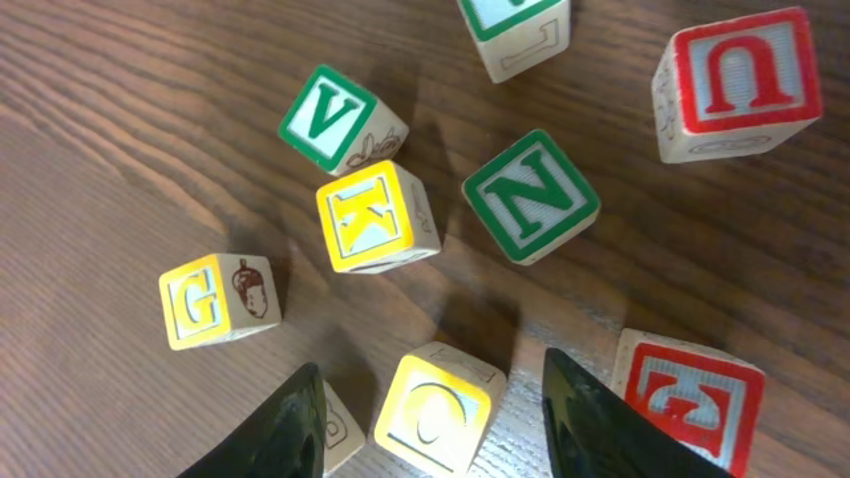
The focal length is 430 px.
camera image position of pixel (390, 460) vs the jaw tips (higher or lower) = lower
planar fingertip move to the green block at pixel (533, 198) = 3 centimeters right / 3 centimeters up
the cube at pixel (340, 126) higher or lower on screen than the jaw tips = higher
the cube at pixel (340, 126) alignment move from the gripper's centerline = 3 centimeters left / 4 centimeters up
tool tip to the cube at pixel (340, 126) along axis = 8 centimeters
